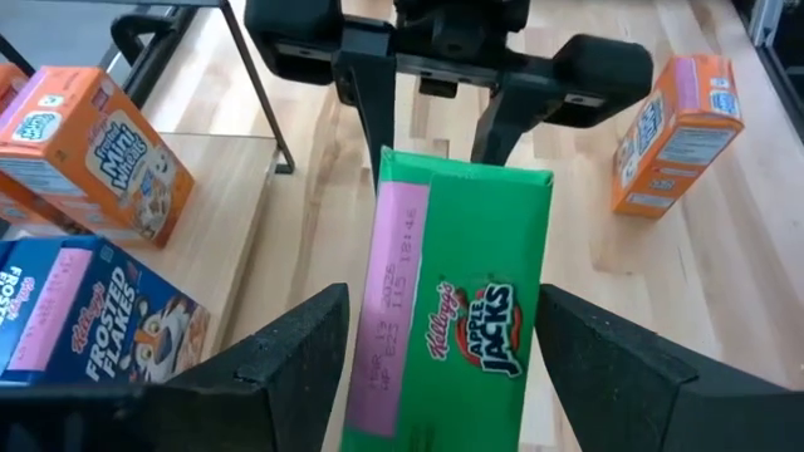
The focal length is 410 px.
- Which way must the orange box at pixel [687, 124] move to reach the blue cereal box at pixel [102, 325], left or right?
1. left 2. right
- 1
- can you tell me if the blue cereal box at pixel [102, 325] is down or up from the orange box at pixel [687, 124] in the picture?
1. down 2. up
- 1
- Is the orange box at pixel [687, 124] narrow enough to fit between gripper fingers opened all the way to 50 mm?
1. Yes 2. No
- 2
